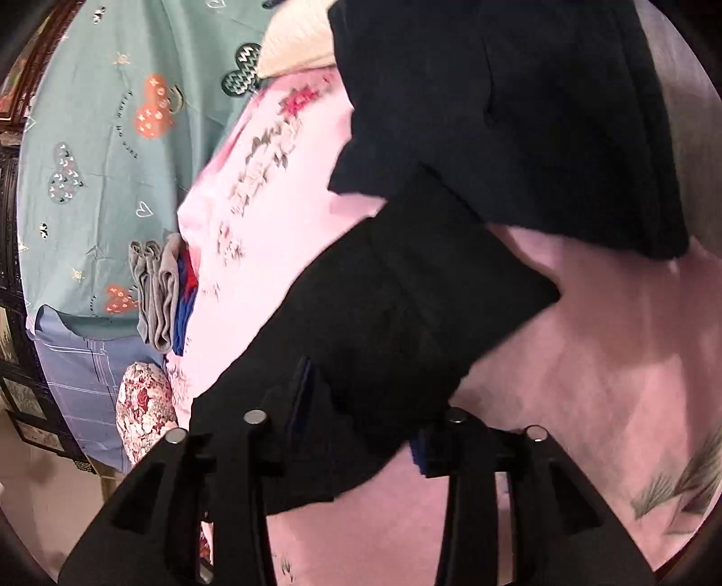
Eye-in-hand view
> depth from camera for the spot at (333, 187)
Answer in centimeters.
Roughly 20.8 cm from the viewpoint.
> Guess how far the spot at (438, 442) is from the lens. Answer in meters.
0.071 m, roughly.
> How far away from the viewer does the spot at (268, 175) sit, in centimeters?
About 35.7 cm from the camera.
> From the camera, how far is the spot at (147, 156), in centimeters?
45.5 cm from the camera.
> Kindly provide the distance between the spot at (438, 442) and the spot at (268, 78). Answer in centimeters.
I get 66.4 cm.
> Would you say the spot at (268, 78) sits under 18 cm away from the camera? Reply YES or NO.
NO
